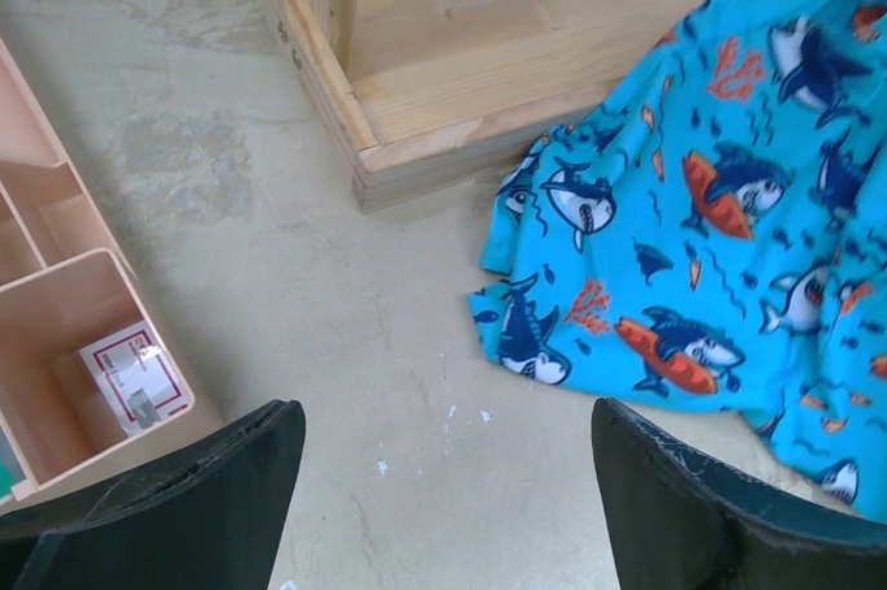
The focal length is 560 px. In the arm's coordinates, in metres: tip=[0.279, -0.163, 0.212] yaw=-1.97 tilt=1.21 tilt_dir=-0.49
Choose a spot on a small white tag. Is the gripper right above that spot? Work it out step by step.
Small white tag: pixel (128, 363)
Where the gripper would land: (374, 477)
Offset right in the picture ≈ -0.136 m
Offset up in the picture ≈ 0.052 m
Picture right, in the arm's axes = (cos(yaw), sin(yaw)) = (cos(-1.97), sin(-1.97)) = (-0.389, -0.921)
Picture up, in the arm's axes = (-sin(yaw), cos(yaw)) = (0.921, -0.389)
Move = offset right × picture right + offset up × picture up = -0.136 × (-0.389, -0.921) + 0.052 × (0.921, -0.389) = (0.101, 0.105) m
New position = tip + move = (0.279, -0.163) + (0.101, 0.105) = (0.380, -0.058) m
Length of the move = √(0.101² + 0.105²) = 0.146 m
Lined up (within 0.02 m)? 0.146 ≥ 0.02, so no
